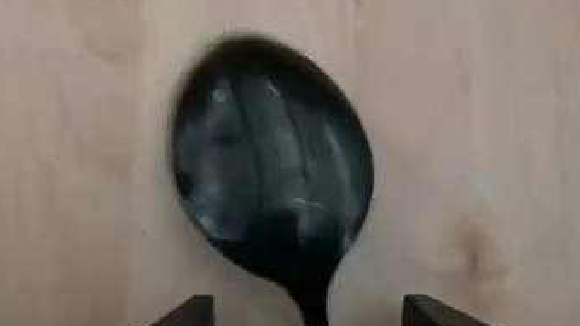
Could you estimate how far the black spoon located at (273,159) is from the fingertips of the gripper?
~3.1 cm
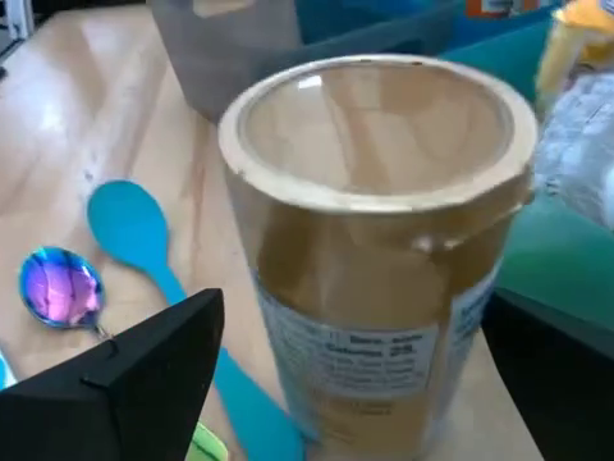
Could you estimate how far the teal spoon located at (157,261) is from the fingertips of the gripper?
~12.3 cm
